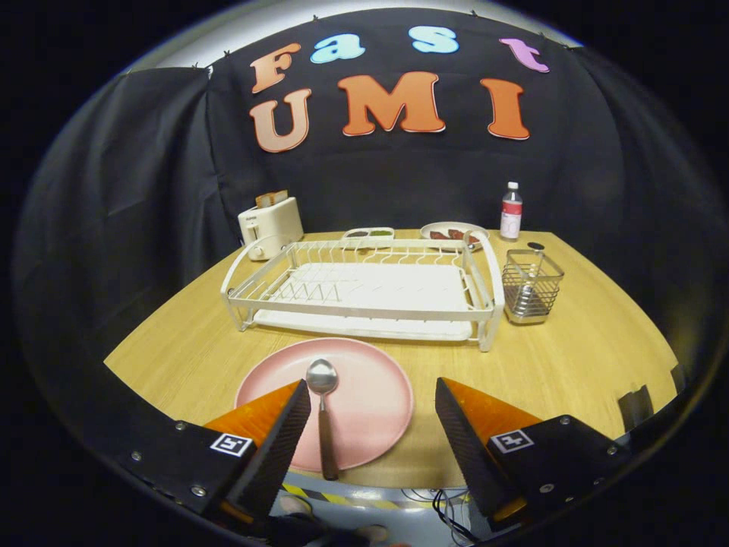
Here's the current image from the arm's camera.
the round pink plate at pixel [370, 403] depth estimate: 227 mm
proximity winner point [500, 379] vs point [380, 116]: point [500, 379]
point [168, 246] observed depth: 708 mm
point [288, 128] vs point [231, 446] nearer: point [231, 446]
